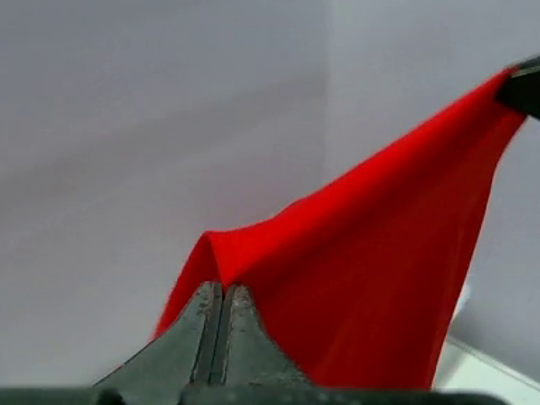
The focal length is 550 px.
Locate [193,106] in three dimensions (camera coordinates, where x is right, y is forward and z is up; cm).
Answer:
(-10.8, 78.1, 13.4)

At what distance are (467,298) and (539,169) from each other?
25.8 centimetres

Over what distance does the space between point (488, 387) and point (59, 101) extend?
0.73 meters

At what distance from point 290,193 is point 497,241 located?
1.165ft

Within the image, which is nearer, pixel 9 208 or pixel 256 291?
pixel 256 291

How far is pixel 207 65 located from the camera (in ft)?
2.56

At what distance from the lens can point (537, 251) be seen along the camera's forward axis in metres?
0.82

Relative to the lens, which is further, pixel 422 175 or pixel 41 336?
pixel 41 336

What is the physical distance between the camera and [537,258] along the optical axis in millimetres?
821

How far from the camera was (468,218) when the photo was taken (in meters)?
0.25

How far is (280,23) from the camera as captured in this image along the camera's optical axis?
85.9 centimetres

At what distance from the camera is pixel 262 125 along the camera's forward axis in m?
0.90

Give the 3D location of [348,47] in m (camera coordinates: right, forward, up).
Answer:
(0.127, 0.925, 0.253)

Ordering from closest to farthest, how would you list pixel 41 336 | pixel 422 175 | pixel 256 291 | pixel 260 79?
1. pixel 256 291
2. pixel 422 175
3. pixel 41 336
4. pixel 260 79

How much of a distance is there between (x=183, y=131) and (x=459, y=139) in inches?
22.85

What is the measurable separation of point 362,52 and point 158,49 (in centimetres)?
35.6

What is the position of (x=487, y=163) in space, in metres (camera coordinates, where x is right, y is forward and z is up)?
(0.099, 0.257, 0.017)

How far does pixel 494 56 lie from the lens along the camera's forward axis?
30.34 inches

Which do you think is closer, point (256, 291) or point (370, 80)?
point (256, 291)

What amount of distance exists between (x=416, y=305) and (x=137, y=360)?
0.535ft

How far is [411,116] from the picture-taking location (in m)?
0.89

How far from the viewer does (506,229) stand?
0.84 metres

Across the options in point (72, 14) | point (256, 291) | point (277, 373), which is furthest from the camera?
point (72, 14)
